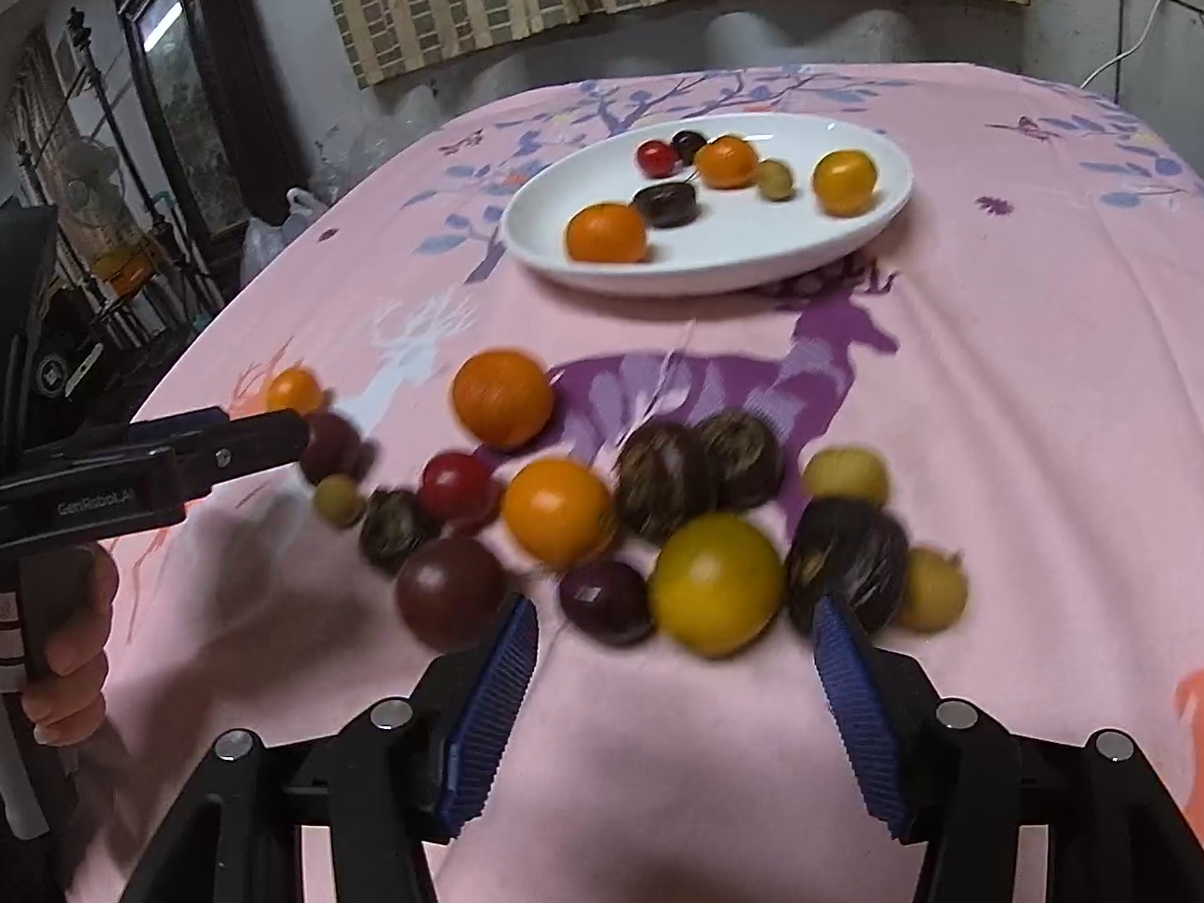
**Question:** Tell me the width of the yellow fruit in the real world. No need to be exact. Spell it out.
**Answer:** four centimetres

**Question:** farther from camera: the pink deer-print cloth or the yellow fruit?
**Answer:** the pink deer-print cloth

